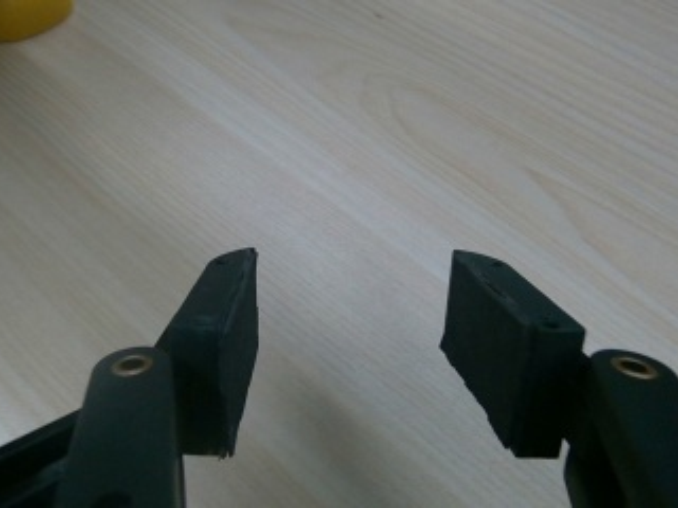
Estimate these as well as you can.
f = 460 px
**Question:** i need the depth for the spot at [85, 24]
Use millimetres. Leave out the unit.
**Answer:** 210

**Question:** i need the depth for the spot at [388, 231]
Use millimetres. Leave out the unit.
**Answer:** 174

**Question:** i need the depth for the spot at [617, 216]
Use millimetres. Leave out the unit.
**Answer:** 191

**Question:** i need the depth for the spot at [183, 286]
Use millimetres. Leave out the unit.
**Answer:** 153

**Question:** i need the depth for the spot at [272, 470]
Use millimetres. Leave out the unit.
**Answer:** 130

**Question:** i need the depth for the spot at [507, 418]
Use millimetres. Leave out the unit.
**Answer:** 78

